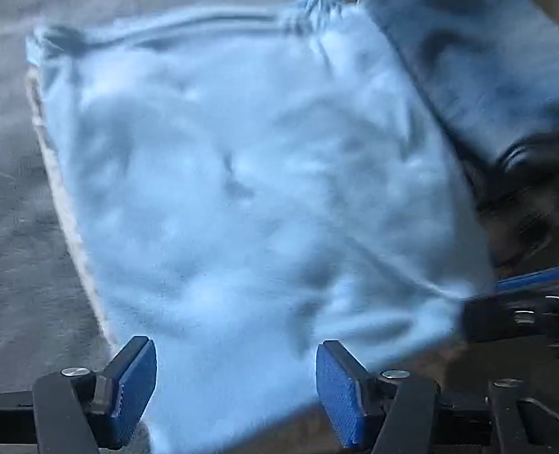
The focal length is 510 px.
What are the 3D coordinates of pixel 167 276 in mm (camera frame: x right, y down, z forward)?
(-46, 20, 206)

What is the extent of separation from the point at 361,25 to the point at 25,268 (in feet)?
0.980

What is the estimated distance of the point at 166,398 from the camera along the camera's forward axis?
0.601ft

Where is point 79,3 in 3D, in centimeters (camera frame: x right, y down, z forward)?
(-21.5, -24.7, 49.1)

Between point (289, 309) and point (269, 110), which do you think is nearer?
point (289, 309)

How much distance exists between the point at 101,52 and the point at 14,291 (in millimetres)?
172

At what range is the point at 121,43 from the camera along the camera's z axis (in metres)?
0.299

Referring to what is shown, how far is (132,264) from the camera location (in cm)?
21.0

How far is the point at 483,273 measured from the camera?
0.280m

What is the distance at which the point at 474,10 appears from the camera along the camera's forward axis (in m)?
0.400

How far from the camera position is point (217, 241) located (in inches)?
8.43

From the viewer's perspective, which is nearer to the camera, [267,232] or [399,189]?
[267,232]

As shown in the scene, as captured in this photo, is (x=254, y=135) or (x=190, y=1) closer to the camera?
(x=254, y=135)

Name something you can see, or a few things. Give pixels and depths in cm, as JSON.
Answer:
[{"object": "folded light blue garment", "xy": [255, 190], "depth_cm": 23.6}, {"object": "folded dark blue garment", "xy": [501, 79], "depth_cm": 35.1}]

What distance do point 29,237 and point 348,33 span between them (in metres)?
0.274

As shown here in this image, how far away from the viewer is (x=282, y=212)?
229 millimetres

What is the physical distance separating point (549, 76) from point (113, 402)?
415 mm

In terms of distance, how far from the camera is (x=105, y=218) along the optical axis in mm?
221
